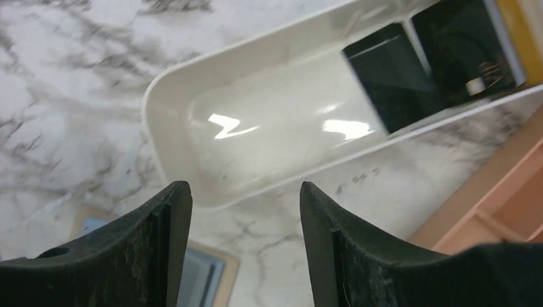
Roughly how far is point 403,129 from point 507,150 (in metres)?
0.081

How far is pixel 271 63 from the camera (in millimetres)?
293

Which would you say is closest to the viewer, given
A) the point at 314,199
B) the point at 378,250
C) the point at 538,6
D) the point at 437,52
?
the point at 378,250

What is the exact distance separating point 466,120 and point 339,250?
265 millimetres

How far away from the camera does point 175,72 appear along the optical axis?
22.5 cm

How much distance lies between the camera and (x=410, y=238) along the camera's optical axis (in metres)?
0.290

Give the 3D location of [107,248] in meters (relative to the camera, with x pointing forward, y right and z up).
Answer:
(0.073, -0.037, -0.022)

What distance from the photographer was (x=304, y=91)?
0.296 m

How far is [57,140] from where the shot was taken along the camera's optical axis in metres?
0.309

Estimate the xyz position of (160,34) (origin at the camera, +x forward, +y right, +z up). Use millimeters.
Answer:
(305, -105, 112)

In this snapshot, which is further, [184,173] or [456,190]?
[456,190]

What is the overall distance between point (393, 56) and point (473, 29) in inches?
2.36

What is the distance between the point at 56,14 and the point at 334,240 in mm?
358

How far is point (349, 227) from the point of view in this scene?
0.092 meters

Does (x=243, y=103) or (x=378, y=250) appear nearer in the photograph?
(x=378, y=250)

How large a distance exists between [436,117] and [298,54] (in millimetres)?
129

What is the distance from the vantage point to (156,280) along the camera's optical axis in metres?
0.098

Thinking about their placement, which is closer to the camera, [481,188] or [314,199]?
[314,199]

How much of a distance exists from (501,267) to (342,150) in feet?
0.862

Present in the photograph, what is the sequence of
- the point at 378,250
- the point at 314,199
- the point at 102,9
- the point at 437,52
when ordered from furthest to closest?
the point at 102,9 → the point at 437,52 → the point at 314,199 → the point at 378,250

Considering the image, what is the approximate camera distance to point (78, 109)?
30.8cm

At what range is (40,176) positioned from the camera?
1.014ft

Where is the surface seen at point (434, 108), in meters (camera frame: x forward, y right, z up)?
(0.286, 0.138, 0.038)
